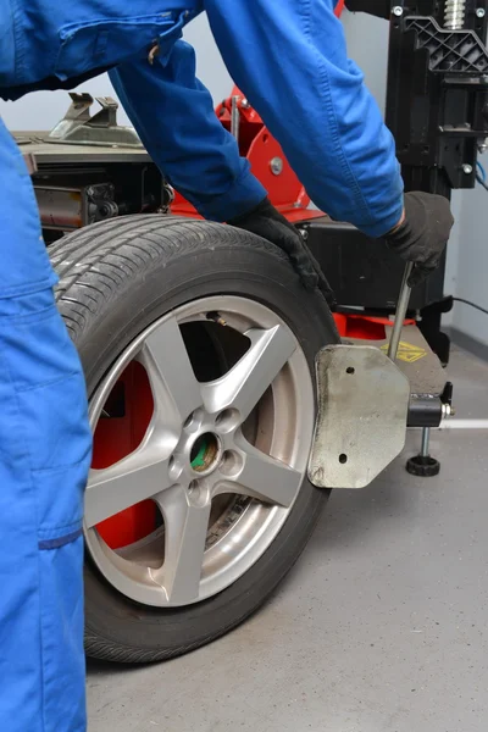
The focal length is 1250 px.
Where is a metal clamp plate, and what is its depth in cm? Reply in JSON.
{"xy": [356, 416], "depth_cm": 198.1}
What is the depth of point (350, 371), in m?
1.955
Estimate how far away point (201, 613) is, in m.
1.831
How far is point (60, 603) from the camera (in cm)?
143.5
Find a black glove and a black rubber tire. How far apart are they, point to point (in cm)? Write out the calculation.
Black glove: pixel (287, 243), depth ≈ 191.0 cm
Black rubber tire: pixel (109, 322), depth ≈ 163.0 cm
Gap across the image ≈ 27.5 cm
Depth gap = 191.0 - 163.0 = 28.0 cm
Straight-line distance = √(gap across the image² + depth gap²) = √(27.5² + 28.0²) = 39.2 cm
